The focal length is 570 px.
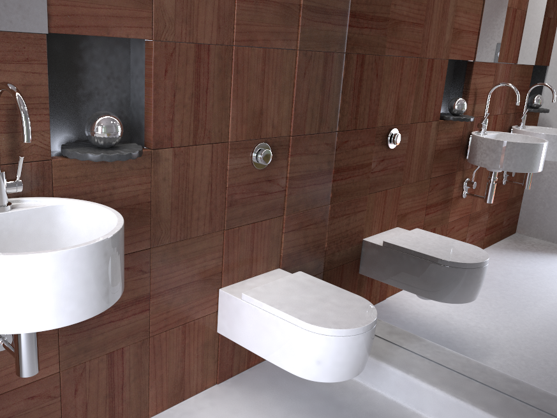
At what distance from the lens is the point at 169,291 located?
1900mm

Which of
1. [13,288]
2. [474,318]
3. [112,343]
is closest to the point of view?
[13,288]

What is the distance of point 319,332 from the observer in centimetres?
180

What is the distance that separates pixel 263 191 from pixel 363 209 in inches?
18.4

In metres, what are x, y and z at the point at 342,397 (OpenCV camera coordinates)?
(0.25, 0.73, 2.19)

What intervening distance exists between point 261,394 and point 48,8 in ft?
4.98

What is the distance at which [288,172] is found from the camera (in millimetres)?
2198

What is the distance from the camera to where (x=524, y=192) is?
190 cm

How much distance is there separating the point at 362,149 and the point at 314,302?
0.69 metres

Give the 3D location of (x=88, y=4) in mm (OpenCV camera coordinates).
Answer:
(-491, -529, 1453)

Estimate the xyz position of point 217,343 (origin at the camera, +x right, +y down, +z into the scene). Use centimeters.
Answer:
(-23, 51, 214)

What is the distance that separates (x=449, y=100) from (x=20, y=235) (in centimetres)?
147

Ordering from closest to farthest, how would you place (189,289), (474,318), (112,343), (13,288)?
(13,288) → (112,343) → (189,289) → (474,318)

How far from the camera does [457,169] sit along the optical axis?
2.04 m

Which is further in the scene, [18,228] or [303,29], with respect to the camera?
[303,29]

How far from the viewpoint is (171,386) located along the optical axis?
2.02 meters

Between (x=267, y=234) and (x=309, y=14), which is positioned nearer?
(x=309, y=14)

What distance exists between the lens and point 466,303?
2103 millimetres

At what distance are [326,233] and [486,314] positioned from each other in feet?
2.44

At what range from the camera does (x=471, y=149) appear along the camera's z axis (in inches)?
78.6

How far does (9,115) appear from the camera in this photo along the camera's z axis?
137 cm

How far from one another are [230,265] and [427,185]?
2.61ft

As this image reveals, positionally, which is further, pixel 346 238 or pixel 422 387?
pixel 346 238
